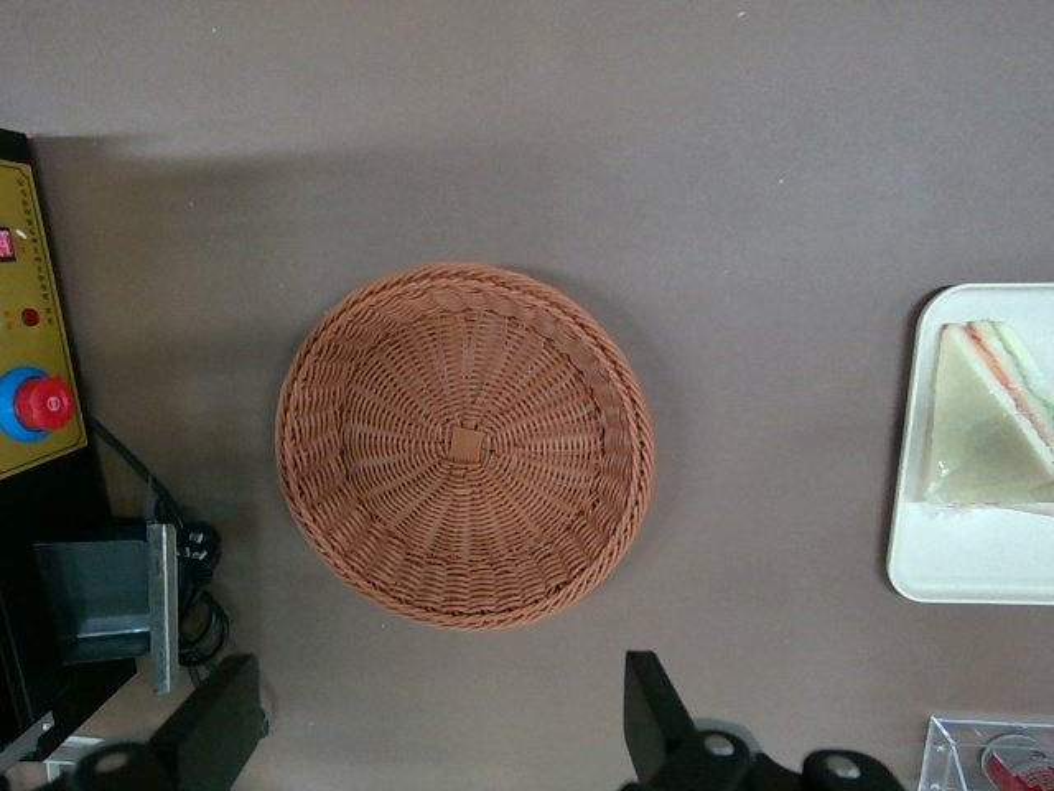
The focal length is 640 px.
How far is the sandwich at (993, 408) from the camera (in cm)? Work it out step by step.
Physical size ≈ 14.2 cm
Endpoints: (990, 503), (997, 321)
Apparent size = √((997 − 990)² + (503 − 321)²) = 182 px
Distance from the camera = focal length × physical size / apparent size = 640 × 14.2 / 182 = 49.9 cm
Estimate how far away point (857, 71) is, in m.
0.457
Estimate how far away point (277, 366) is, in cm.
53.7
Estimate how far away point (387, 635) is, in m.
0.590
